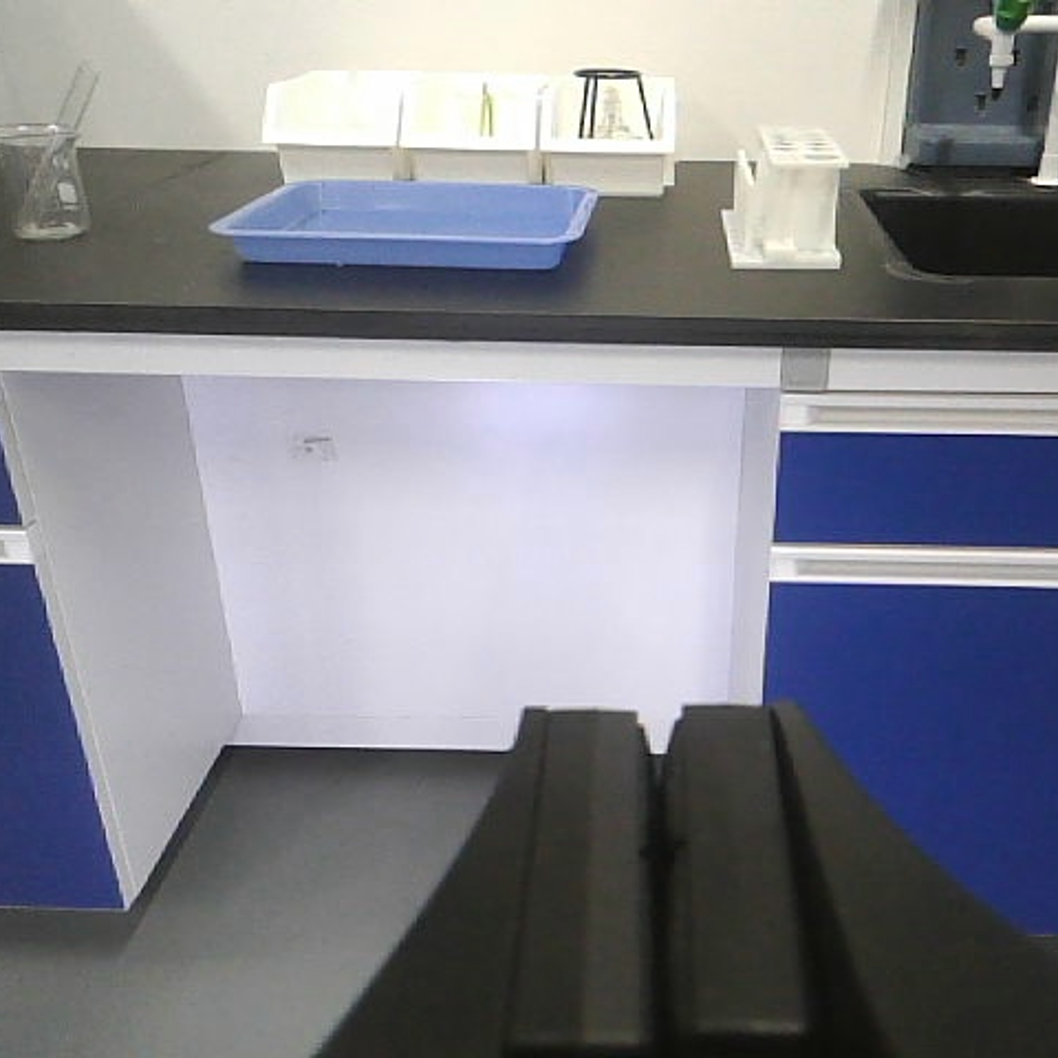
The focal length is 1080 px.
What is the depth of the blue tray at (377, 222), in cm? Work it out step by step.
Real size ≈ 33.1 cm
Endpoints: (221, 218), (585, 229)
Apparent size = √((585 - 221)² + (229 - 218)²) = 364 px
Distance from the camera = focal length × real size / apparent size = 1080 × 33.1 / 364 = 98.2 cm
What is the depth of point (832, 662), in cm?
99.9
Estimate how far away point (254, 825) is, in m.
1.391
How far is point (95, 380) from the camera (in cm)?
108.0
